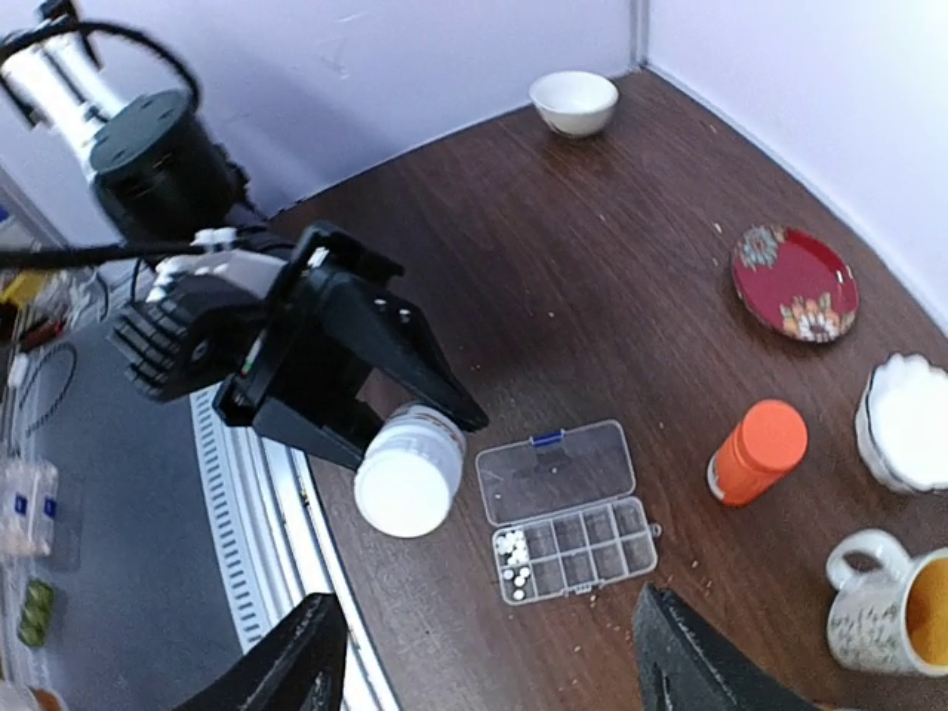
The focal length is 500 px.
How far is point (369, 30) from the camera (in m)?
0.585
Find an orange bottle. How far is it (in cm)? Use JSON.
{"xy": [765, 445], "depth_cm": 30.7}
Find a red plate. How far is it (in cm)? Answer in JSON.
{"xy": [794, 282], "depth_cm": 47.9}
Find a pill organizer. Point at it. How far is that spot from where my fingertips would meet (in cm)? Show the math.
Where the fingertips would meet: pixel (489, 620), depth ≈ 9.2 cm
Pill organizer: pixel (557, 489), depth ≈ 42.2 cm
Ahead = object depth - fingertip depth = 42.2 - 9.2 = 33.0 cm
Right of the fingertips ≈ 6.5 cm
Down from the fingertips ≈ 6.5 cm
Distance = √(ahead² + right² + down²) = √(33.0² + 6.5² + 6.5²) = 34.3 cm
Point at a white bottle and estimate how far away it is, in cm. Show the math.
Position in the image: (406, 485)
Opposite edges: (366, 452), (455, 491)
Size in pixels = √((455 - 366)² + (491 - 452)²) = 97 px
True size ≈ 3.0 cm
Depth = focal length × true size / size in pixels = 500 × 3.0 / 97 = 15.5 cm
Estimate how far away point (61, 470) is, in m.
0.513
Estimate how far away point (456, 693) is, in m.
0.345
